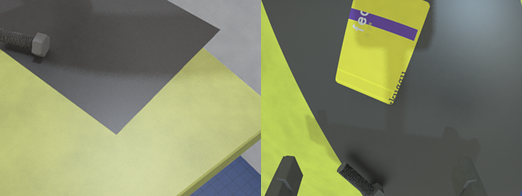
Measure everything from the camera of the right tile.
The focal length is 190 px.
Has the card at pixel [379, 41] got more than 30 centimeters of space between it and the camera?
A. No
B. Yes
A

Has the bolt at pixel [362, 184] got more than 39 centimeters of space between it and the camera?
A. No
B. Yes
A

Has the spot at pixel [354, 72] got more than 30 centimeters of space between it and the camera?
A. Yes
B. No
B

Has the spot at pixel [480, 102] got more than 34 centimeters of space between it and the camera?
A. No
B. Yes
A

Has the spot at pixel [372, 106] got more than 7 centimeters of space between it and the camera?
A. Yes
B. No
A

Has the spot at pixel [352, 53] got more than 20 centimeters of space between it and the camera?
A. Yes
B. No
B

